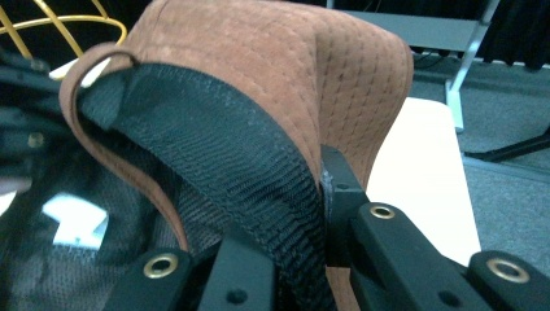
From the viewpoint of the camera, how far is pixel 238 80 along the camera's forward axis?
87 millimetres

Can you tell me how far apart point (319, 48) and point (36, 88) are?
134 millimetres

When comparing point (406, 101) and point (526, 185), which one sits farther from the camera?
point (526, 185)

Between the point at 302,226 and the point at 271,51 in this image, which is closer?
the point at 302,226

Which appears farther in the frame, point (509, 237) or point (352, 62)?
point (509, 237)

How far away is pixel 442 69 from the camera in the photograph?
1.825 metres

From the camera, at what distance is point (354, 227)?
0.071 meters

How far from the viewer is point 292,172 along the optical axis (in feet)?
0.240

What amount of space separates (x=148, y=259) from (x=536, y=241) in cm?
127.5

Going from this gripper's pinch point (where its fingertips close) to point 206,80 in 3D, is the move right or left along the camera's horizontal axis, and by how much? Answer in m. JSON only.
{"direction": "left", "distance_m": 0.029}

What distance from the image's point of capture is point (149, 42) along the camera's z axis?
0.102m

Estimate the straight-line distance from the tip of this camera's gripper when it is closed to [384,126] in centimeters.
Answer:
6.6

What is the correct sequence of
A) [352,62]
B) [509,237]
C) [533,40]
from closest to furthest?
[352,62] < [509,237] < [533,40]

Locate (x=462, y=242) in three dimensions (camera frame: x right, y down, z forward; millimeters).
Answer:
(196, 92, 292)

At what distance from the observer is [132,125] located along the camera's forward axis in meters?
0.076

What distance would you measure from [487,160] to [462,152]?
95 millimetres

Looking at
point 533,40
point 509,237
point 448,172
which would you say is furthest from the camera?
point 533,40

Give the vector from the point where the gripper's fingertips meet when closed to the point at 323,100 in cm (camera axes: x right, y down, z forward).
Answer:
(1.3, -3.1, 1.5)

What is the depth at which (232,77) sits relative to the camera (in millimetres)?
88

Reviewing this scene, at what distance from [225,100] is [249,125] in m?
0.011

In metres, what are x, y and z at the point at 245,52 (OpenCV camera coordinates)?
(-0.010, -0.034, 0.094)

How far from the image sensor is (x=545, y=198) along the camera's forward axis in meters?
1.050

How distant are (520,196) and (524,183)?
8.4 centimetres

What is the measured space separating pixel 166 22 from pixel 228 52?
1.36 inches

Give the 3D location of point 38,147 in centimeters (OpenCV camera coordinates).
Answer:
(-10.1, -0.3, 12.0)

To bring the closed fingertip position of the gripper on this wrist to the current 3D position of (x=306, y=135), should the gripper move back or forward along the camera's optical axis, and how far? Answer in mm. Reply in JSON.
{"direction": "back", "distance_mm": 23}

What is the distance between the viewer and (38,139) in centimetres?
12.0
